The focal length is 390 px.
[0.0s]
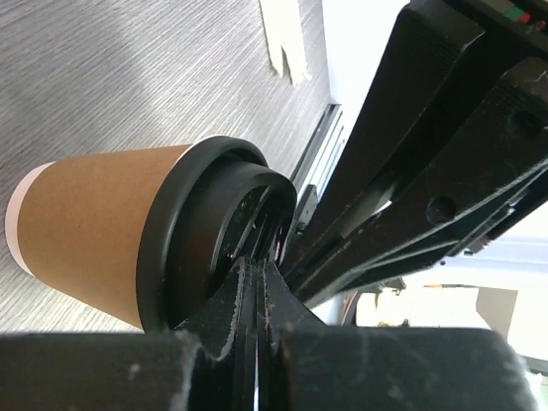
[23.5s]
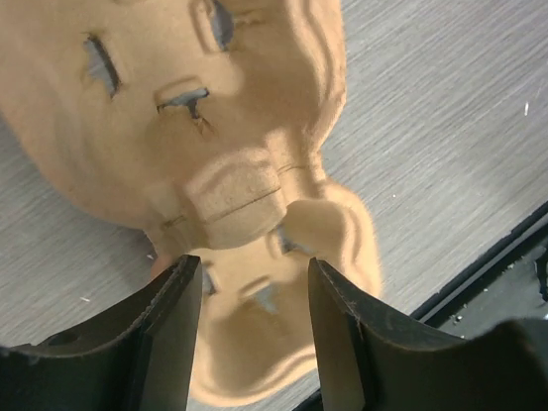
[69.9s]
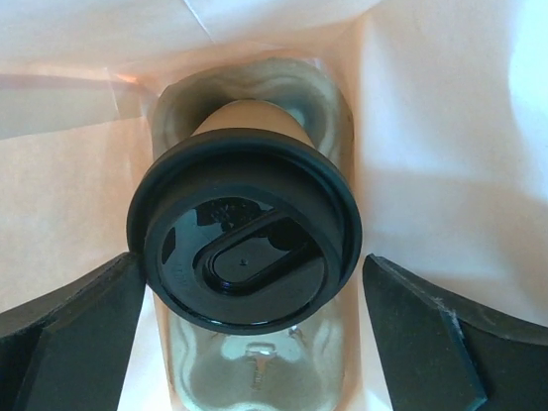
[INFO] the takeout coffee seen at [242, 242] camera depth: 13.2 cm
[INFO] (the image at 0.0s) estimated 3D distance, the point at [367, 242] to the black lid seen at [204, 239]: 5.6 cm
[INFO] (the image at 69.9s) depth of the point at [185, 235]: 12.9 cm
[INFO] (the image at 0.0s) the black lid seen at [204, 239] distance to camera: 12.3 cm
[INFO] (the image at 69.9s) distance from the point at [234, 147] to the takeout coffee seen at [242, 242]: 3.2 cm
